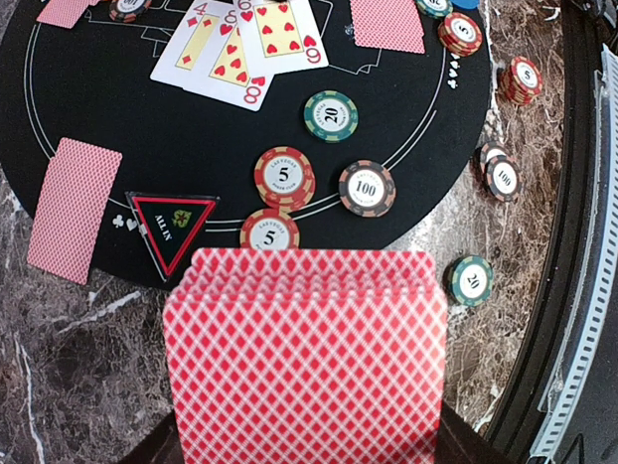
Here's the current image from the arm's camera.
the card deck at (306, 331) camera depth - 68 mm
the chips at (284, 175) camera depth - 230 mm
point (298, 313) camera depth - 68 mm
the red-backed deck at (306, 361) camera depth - 68 mm
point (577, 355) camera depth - 266 mm
